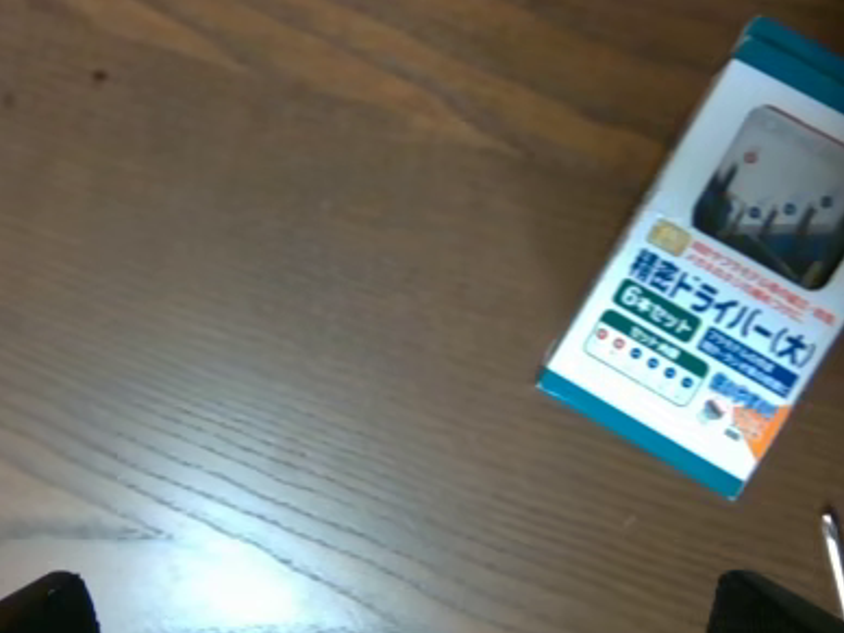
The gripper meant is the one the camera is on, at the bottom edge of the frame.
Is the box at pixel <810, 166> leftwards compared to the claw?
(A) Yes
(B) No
B
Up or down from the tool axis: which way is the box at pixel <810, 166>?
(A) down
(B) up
B
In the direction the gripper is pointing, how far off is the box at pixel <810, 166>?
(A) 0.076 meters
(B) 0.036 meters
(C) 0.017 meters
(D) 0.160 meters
D
